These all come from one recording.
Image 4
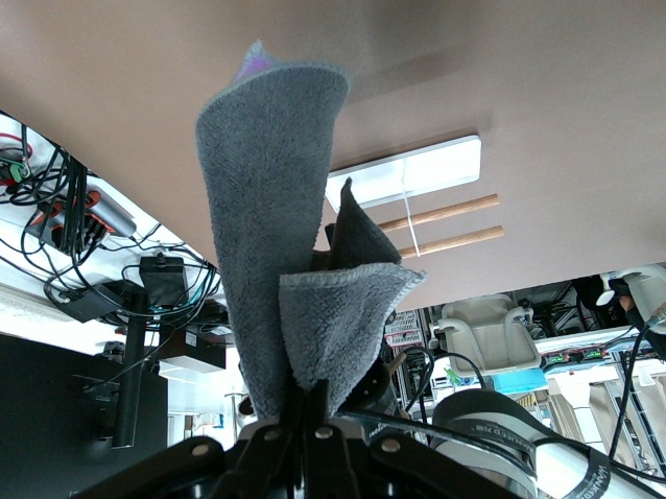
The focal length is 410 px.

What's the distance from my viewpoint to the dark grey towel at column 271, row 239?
About 16 cm from the camera.
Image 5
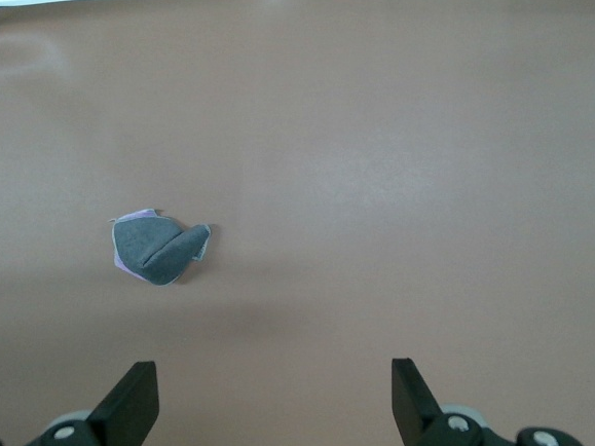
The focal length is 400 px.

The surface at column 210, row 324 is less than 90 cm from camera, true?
yes
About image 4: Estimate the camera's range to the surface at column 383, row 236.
Close to 18 cm.
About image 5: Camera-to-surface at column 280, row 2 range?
I'd say 64 cm.
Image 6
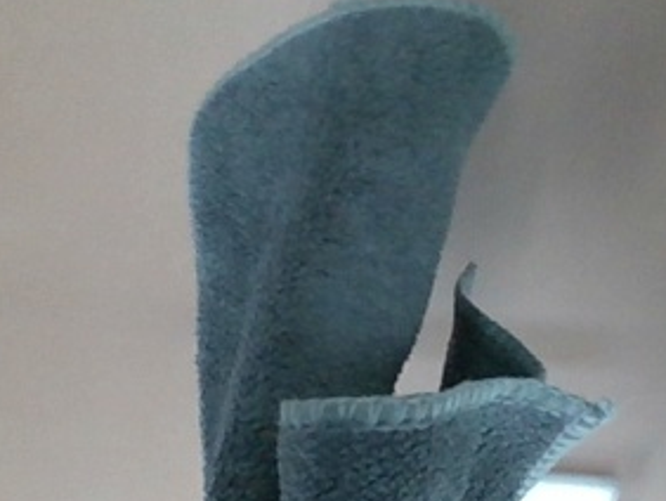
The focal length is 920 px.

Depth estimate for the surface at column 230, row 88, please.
Roughly 18 cm from the viewpoint.
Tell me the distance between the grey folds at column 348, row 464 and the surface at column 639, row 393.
Best guess: 42 cm.
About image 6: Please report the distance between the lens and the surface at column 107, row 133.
Estimated at 44 cm.
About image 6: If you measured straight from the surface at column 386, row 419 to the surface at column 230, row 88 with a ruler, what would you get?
Estimated: 7 cm.
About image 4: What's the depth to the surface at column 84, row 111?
The surface at column 84, row 111 sits about 46 cm away.
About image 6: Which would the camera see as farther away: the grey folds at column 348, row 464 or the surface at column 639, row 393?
The surface at column 639, row 393 is more distant.
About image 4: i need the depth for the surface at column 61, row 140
Approximately 49 cm.
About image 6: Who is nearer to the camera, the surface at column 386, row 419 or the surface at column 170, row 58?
The surface at column 386, row 419 is the nearer one.
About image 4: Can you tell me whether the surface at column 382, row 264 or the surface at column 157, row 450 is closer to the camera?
That would be the surface at column 382, row 264.
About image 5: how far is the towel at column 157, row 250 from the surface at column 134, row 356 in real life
approx 20 cm
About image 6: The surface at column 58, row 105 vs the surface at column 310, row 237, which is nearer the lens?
The surface at column 310, row 237.
